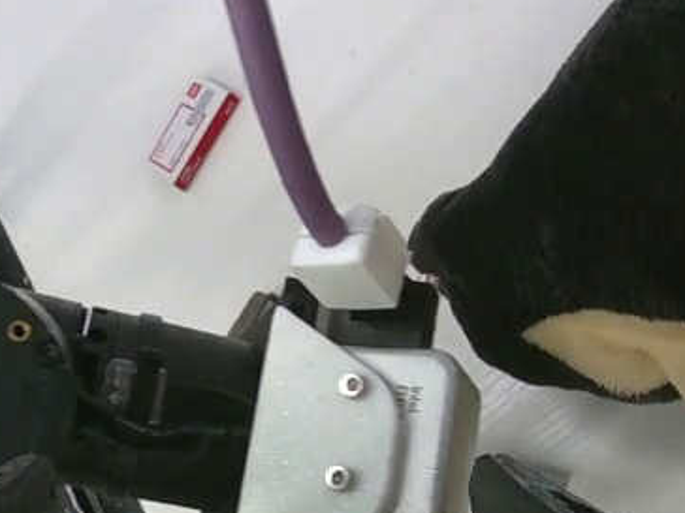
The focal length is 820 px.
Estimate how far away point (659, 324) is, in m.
0.23
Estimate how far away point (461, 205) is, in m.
0.28
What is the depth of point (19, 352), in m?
0.16
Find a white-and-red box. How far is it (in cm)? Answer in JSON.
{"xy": [209, 104], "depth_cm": 51.0}
